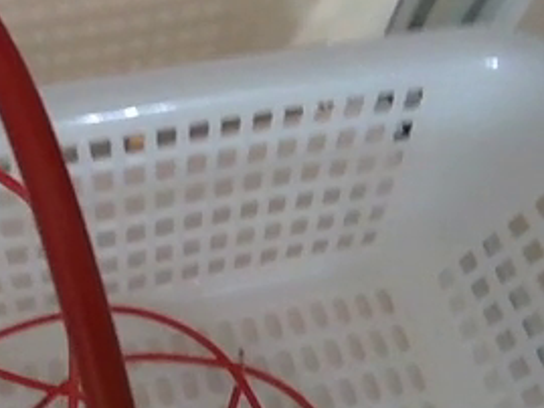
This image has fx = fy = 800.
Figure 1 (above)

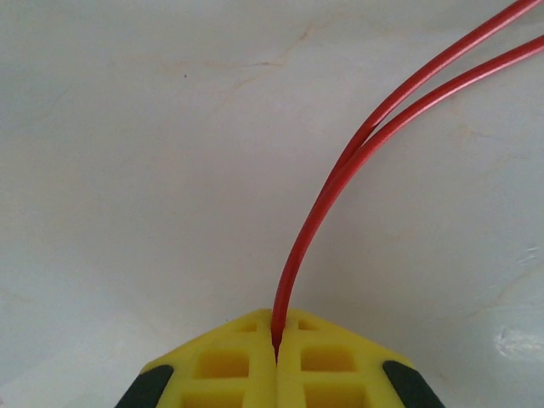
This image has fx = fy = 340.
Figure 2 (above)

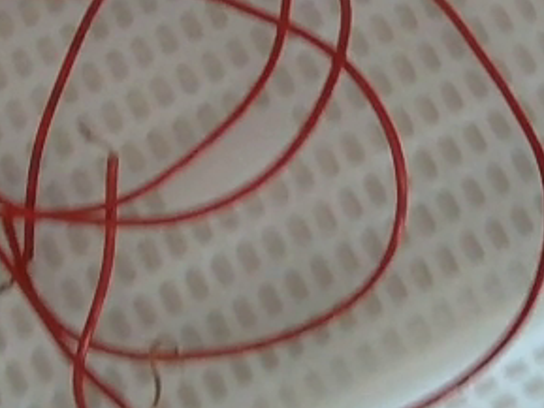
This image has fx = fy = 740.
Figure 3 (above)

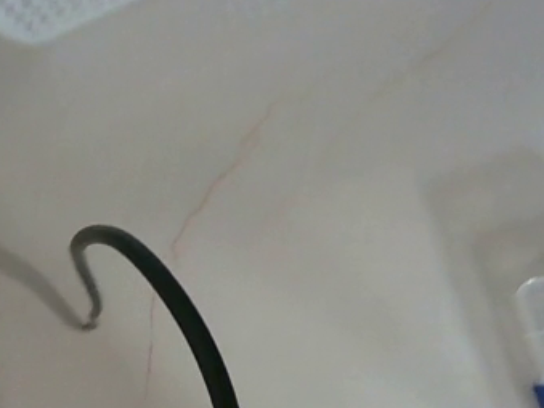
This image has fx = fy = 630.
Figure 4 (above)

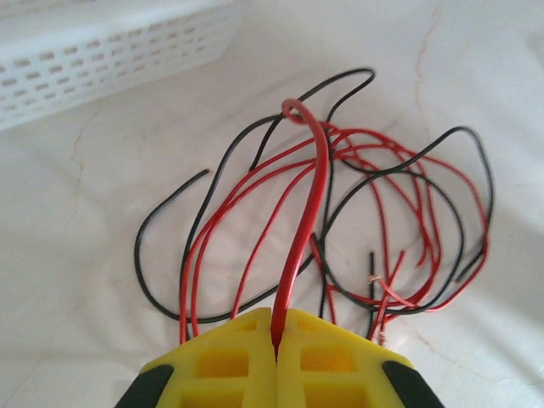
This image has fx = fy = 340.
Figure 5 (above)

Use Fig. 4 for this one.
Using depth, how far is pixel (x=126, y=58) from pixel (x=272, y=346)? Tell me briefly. I'd say 19.8 cm.
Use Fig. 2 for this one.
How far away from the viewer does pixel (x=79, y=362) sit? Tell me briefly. Looks like 14.4 cm.
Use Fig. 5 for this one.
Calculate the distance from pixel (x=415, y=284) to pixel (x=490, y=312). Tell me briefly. About 6.4 cm apart.
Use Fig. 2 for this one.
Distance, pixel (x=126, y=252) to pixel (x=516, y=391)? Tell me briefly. Just about 12.9 cm.
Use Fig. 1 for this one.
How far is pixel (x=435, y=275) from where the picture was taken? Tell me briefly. The depth is 32.0 cm.
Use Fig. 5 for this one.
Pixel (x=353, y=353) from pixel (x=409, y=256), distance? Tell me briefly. Looks like 19.6 cm.
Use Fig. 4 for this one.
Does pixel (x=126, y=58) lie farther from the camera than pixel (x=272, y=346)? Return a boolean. True
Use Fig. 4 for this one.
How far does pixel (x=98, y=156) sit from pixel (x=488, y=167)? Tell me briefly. I'd say 22.5 cm.
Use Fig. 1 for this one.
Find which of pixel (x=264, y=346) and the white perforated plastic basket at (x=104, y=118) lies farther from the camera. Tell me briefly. Pixel (x=264, y=346), by depth.
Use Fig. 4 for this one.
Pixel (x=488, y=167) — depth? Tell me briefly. It's about 36.1 cm away.
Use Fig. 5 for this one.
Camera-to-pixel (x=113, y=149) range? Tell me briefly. I'd say 22.2 cm.
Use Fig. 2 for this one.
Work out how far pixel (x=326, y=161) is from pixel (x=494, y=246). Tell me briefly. Close to 4.9 cm.
